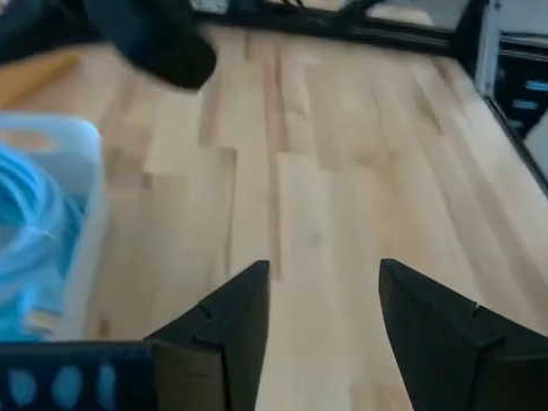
is pixel (199, 362) more distant from the lens than pixel (257, 223)
Return JSON. Answer: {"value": false}
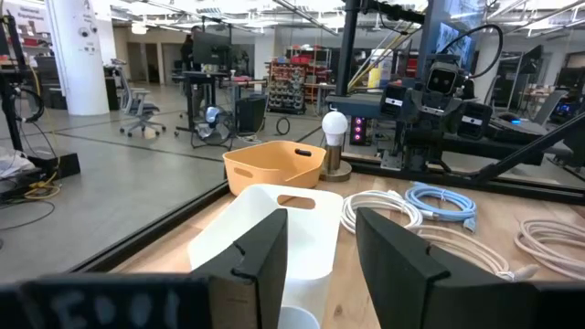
is pixel (133, 149) more distant from the lens than pixel (490, 219)
Return JSON. Answer: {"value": true}
